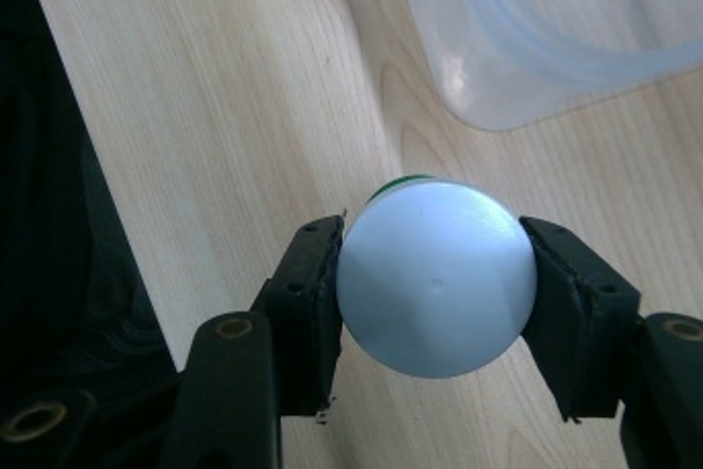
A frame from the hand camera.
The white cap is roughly 0.039 m across.
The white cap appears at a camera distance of 0.085 m.
